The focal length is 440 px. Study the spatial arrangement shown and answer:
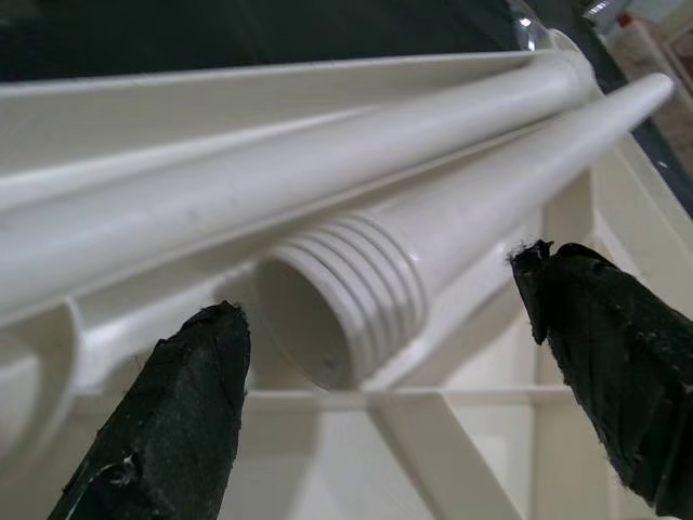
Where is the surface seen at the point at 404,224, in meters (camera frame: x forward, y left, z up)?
(0.115, -0.015, 0.008)

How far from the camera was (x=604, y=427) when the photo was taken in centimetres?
7.7

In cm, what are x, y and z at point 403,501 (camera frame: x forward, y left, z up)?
(14.5, -1.9, -8.2)

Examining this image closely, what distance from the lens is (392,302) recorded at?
0.105 m

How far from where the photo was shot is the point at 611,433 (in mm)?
75

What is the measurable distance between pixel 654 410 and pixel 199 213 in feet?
0.304

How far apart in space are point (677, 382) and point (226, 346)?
2.96 inches

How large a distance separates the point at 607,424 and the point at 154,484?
7.3 cm

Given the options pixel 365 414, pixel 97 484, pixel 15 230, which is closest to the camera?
pixel 97 484

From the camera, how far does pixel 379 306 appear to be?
0.103 meters

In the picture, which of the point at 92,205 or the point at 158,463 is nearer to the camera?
the point at 158,463

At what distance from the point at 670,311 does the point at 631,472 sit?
0.027m

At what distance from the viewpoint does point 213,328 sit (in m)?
0.085

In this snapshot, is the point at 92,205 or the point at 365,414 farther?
the point at 365,414

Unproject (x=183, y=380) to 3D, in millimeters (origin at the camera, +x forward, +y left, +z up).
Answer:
(70, 26, -20)

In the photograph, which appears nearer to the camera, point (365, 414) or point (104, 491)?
point (104, 491)

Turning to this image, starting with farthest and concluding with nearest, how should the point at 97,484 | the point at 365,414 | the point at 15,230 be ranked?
1. the point at 365,414
2. the point at 15,230
3. the point at 97,484

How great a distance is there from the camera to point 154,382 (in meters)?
0.070

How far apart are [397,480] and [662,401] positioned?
104mm

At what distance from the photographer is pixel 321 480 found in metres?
0.132

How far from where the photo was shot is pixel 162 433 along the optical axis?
6.3 cm

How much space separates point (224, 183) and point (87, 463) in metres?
0.063

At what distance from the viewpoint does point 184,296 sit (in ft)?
0.412
